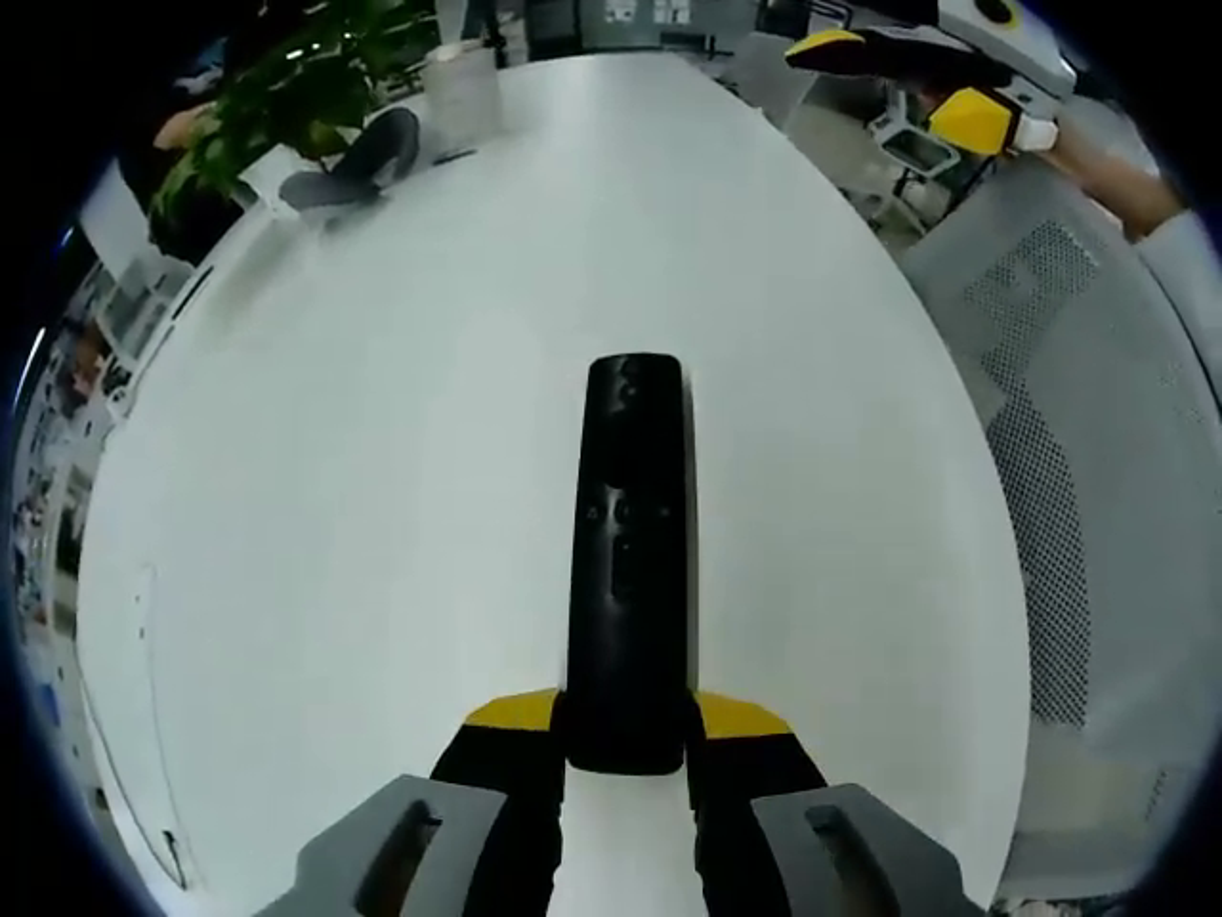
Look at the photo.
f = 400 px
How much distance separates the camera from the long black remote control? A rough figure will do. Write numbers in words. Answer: eleven centimetres
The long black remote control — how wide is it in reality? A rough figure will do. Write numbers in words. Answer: four centimetres
